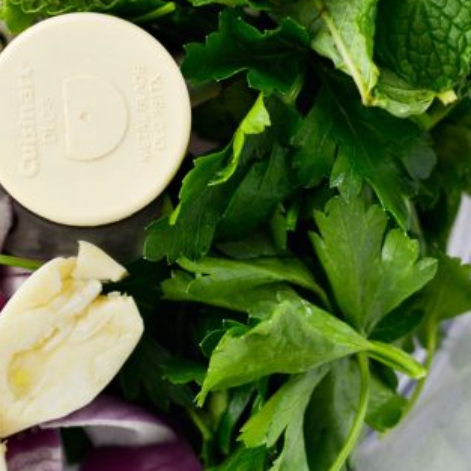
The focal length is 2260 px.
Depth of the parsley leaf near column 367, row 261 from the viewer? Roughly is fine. 50 cm
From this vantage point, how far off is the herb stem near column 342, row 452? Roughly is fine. 50 cm
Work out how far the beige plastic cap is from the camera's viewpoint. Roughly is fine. 50 cm
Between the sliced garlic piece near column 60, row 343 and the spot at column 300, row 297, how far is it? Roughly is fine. 5 cm
